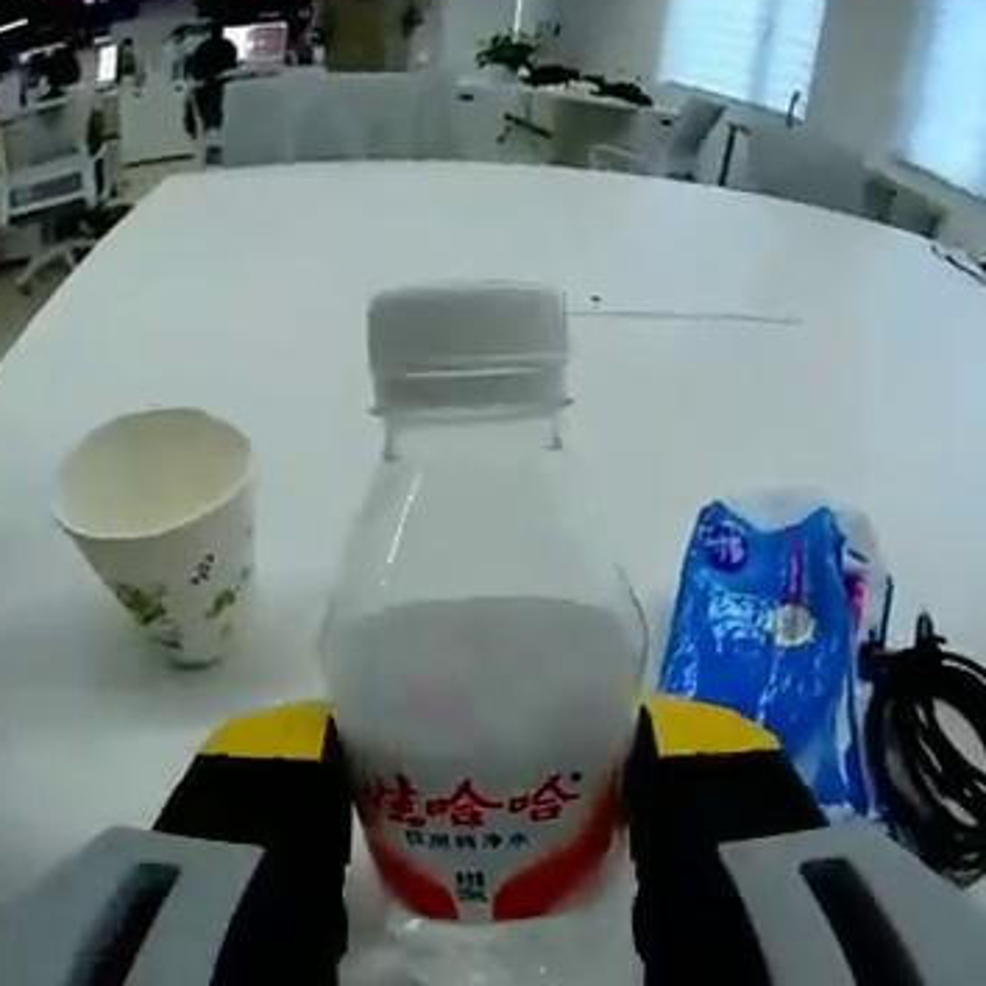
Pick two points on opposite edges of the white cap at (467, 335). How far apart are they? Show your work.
Actual span ≈ 1.5 cm
Edges: (466, 286), (470, 408)
Apparent span = sqrt((470 - 466)^2 + (408 - 286)^2) = 122 px
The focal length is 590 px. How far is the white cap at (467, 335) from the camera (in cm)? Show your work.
Depth = focal length * actual span / apparent span = 590 * 1.5 / 122 = 7.3 cm
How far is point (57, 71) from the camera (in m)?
1.886
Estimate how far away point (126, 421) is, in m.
0.182
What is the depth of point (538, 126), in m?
3.641
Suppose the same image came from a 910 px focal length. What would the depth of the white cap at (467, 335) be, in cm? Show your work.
Depth = focal length * actual span / apparent span = 910 * 1.5 / 122 = 11.2 cm
